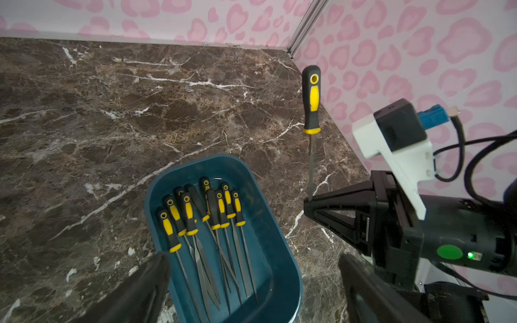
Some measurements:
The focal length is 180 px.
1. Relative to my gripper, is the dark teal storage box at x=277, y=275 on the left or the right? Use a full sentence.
Horizontally, the dark teal storage box at x=277, y=275 is offset from the gripper to the right.
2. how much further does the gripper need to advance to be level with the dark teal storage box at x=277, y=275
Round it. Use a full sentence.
In the gripper's forward direction, the gap from the tips to the dark teal storage box at x=277, y=275 measures 13 cm.
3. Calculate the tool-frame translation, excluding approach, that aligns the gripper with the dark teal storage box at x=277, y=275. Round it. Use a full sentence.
To center the dark teal storage box at x=277, y=275 on the tool axis, the gripper moves 4 cm to the right and 21 cm down.
